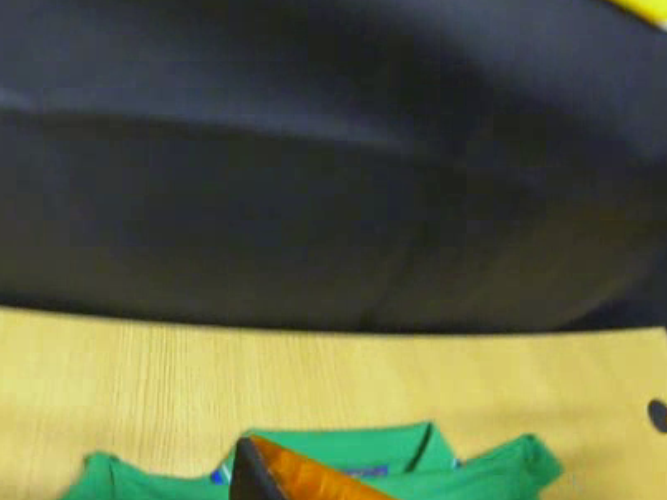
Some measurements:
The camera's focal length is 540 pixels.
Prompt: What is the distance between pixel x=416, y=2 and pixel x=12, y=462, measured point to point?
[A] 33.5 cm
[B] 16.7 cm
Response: A

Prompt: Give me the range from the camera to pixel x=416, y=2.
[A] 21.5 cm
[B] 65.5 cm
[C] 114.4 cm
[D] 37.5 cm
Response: A

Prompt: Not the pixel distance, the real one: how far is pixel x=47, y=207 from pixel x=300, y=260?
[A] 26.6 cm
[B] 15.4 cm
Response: B

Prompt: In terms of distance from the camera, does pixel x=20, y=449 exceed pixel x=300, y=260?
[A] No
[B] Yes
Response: A

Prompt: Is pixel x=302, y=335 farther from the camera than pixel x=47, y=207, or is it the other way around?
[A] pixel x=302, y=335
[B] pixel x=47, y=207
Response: A

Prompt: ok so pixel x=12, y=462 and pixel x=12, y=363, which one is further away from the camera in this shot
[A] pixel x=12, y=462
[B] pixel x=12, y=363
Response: B

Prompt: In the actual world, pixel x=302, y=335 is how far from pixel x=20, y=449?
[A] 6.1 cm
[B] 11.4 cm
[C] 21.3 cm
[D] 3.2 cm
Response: C

